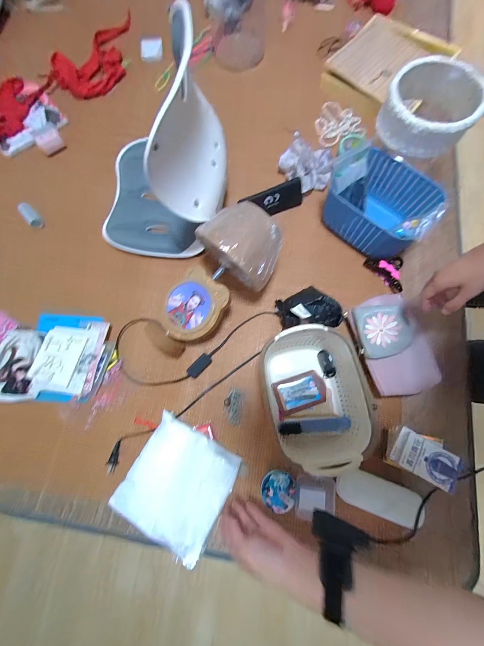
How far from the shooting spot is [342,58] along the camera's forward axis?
2.318 ft

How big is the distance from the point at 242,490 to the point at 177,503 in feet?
0.416

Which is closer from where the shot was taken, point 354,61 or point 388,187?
point 388,187

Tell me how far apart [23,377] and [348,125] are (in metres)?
1.041

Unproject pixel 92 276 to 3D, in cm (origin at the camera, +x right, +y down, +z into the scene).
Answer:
(-37.5, -11.6, 63.2)

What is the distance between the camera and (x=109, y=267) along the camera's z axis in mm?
638

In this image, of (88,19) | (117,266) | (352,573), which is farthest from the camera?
(88,19)

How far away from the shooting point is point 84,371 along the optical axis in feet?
1.806

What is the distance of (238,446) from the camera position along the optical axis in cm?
52.1

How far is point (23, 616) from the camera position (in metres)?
1.191

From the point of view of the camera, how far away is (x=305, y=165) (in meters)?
0.638

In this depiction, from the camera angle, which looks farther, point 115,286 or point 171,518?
point 115,286

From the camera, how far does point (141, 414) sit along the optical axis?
54.5 cm

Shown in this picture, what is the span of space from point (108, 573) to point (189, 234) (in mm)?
1776

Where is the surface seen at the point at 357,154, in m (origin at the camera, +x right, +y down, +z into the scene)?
(0.252, -0.368, 0.552)

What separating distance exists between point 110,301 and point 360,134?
80.3 cm

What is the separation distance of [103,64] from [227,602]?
84.79 inches

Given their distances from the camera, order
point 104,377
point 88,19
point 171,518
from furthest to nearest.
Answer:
point 88,19
point 104,377
point 171,518

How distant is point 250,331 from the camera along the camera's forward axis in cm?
59.3

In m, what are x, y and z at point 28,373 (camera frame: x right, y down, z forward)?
(-0.454, 0.107, 0.537)

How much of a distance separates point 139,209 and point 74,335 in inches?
14.06

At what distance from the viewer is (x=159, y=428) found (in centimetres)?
50.0

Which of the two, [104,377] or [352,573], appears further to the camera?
[104,377]
